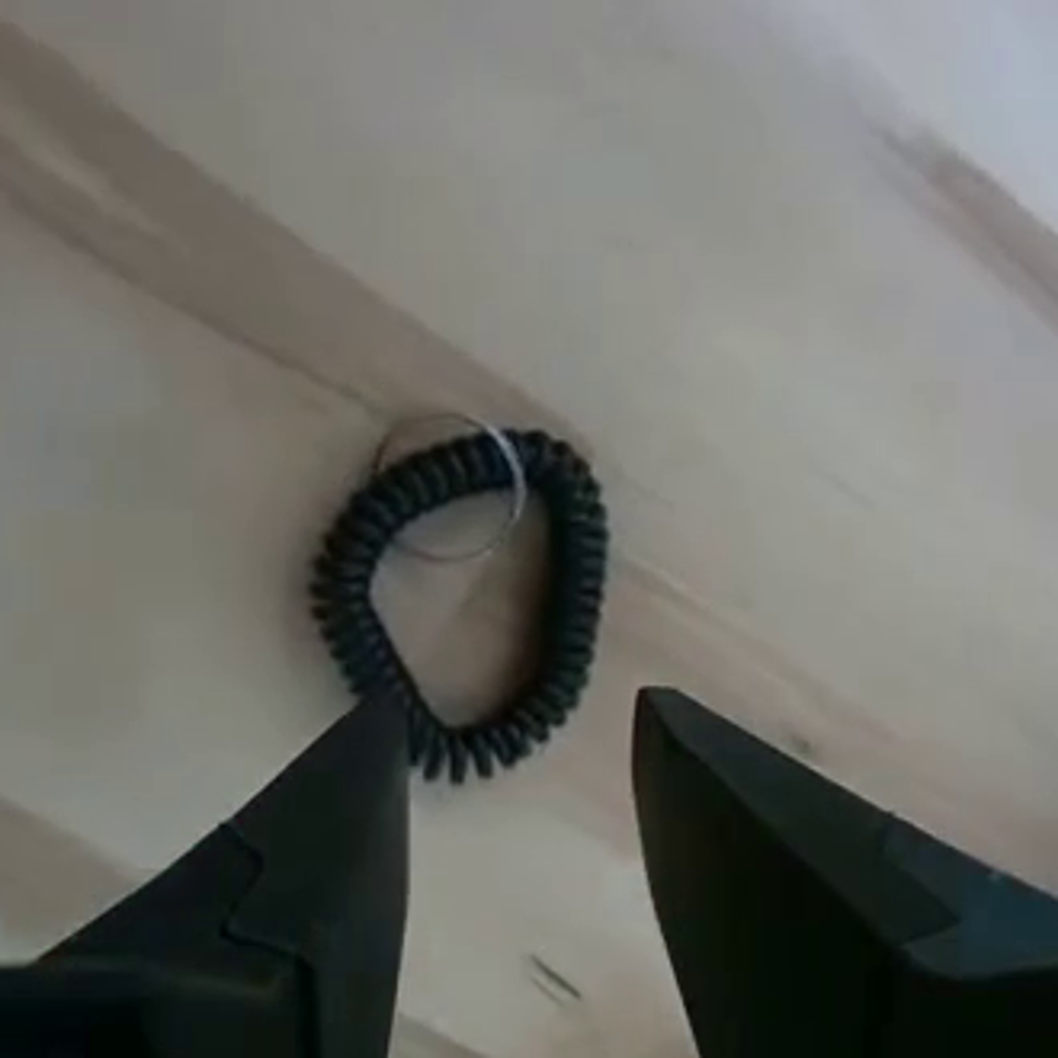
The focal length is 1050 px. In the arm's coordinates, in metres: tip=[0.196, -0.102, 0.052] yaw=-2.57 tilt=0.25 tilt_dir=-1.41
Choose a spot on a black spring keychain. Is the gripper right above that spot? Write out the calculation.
Black spring keychain: at (517, 463)
Going straight down, the gripper lands at: (466, 627)
Error right in the image ≈ 0.007 m
Error up in the image ≈ 0.028 m
Image right, in the arm's axes = (cos(yaw), sin(yaw)) = (cos(-2.57), sin(-2.57)) = (-0.841, -0.541)
Image up, in the arm's axes = (-sin(yaw), cos(yaw)) = (0.541, -0.841)
Move = error right × image right + error up × image up = 0.007 × (-0.841, -0.541) + 0.028 × (0.541, -0.841) = (0.009, -0.027) m
Goal = tip + move = (0.196, -0.102) + (0.009, -0.027) = (0.205, -0.129) m
Length of the move = √(0.009² + (-0.027)²) = 0.028 m
Lined up (within 0.02 m)? 0.028 ≥ 0.02, so no
